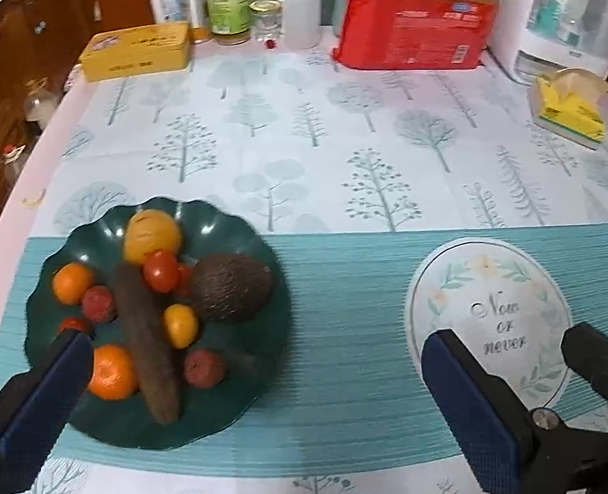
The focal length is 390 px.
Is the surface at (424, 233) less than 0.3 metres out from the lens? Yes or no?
No.

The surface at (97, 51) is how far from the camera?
Around 0.516 metres.

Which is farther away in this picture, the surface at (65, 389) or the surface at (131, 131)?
The surface at (131, 131).

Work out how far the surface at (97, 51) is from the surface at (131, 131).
Around 0.200 metres.

